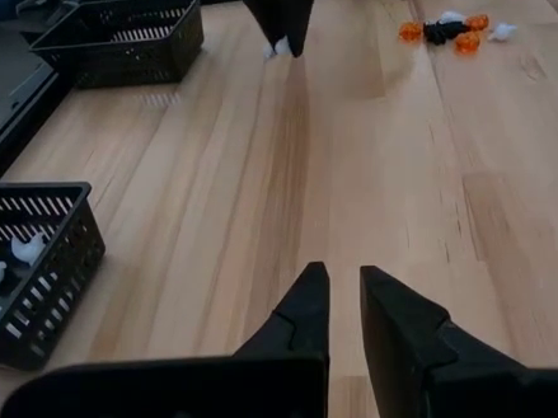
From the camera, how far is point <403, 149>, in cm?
Its depth is about 30.5 cm.
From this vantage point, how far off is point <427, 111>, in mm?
Its depth is about 330 mm.
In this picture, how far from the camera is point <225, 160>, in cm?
Estimated at 34.1 cm.
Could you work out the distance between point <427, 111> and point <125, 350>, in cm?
It's about 27.9 cm.
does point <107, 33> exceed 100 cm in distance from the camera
no
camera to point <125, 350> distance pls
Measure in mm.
Looks like 243 mm.
